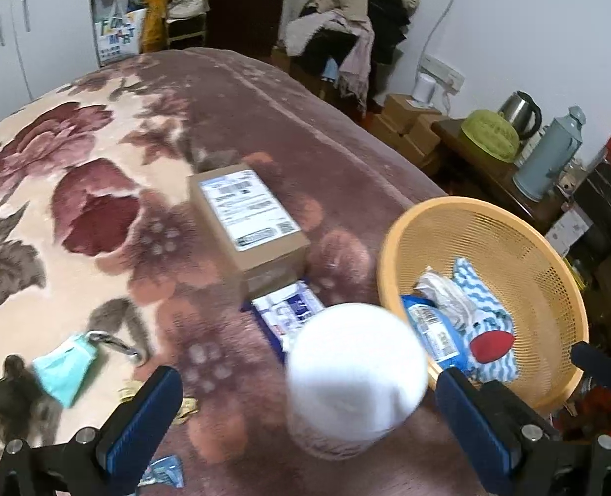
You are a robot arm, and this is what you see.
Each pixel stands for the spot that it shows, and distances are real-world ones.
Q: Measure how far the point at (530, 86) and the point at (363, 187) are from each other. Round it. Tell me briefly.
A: Close to 118 centimetres.
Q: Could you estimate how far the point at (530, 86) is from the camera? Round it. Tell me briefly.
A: It's 93 centimetres away.
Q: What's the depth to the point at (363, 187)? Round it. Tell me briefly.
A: Depth: 48 centimetres.
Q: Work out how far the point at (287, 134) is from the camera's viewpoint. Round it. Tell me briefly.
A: That's 55 centimetres.
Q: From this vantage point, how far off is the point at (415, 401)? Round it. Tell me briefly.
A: Roughly 17 centimetres from the viewpoint.
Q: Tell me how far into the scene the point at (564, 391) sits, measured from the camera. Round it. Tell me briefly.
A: Roughly 20 centimetres.
